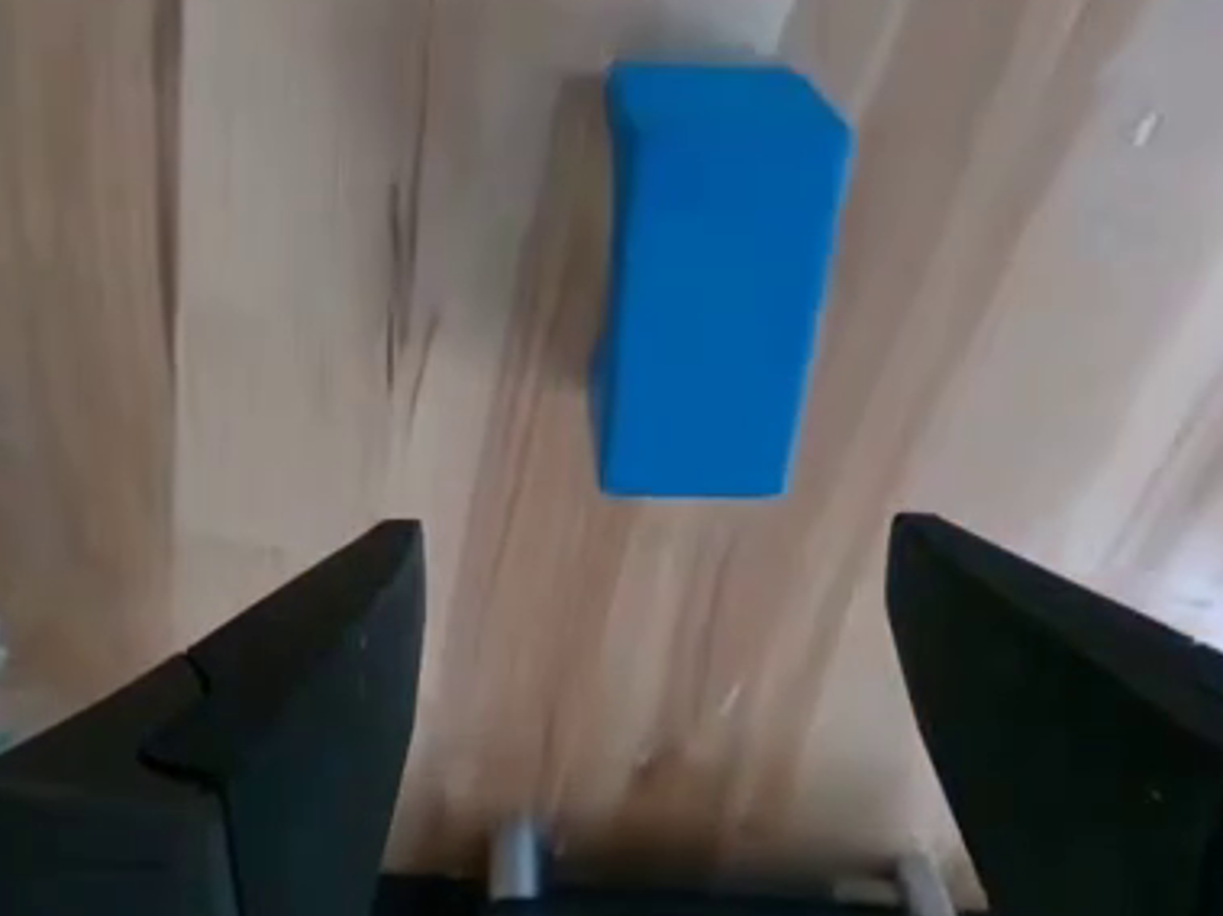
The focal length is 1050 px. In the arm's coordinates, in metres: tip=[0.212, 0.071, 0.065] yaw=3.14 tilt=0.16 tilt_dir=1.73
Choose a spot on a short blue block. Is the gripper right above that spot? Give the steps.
Short blue block: pixel (717, 275)
Going straight down, the gripper lands at: (634, 341)
Gap right in the image ~ 0.011 m
Gap up in the image ~ 0.010 m
Image right, in the arm's axes = (cos(yaw), sin(yaw)) = (cos(3.14), sin(3.14)) = (-1.000, 0.002)
Image up, in the arm's axes = (-sin(yaw), cos(yaw)) = (-0.002, -1.000)
Move = gap right * image right + gap up * image up = 0.011 * (-1.000, 0.002) + 0.010 * (-0.002, -1.000) = (-0.011, -0.010) m
New position = tip + move = (0.212, 0.071) + (-0.011, -0.010) = (0.201, 0.061) m
Distance to move = sqrt((-0.011)**2 + (-0.010)**2) = 0.015 m
Lined up (within 0.02 m)? 0.015 < 0.02, so yes
